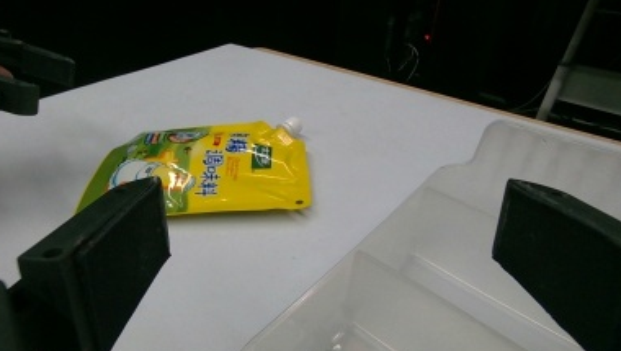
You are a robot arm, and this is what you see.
1. Am I right that the tray at (525, 144) is closer to the camera than the pouch at (198, 170), or not? Reply YES or NO.
YES
2. depth of point (209, 97)
Report lengths in cm. Number only.
50.0
3. Say how far the tray at (525, 144) is from point (549, 342). Report lengths in cm. Number only.
11.9
4. What's the camera's distance to point (554, 154), in cm? Number only.
22.3
5. What's the distance to point (360, 286) from the camera position, in cm? Number only.
19.3
6. what depth is point (613, 154) at
Report lengths in cm. Number only.
20.5
7. distance camera point (549, 342)
Report lengths in cm. Number only.
21.0
